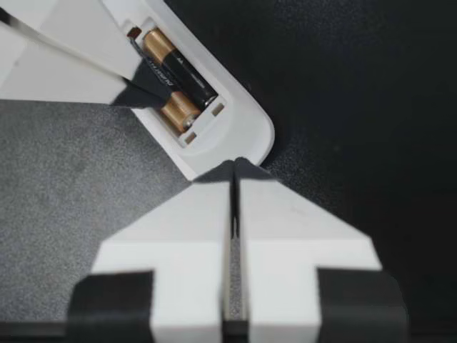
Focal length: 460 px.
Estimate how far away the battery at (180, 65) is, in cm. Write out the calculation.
Physical size ≈ 1.1 cm
Endpoints: (172, 74), (187, 60)
Size in pixels = √((187 - 172)² + (74 - 60)²) = 21 px
Distance from the camera = focal length × physical size / size in pixels = 460 × 1.1 / 21 = 24.1 cm
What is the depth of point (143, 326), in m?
0.057
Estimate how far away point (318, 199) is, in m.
0.229
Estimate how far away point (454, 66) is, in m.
0.206
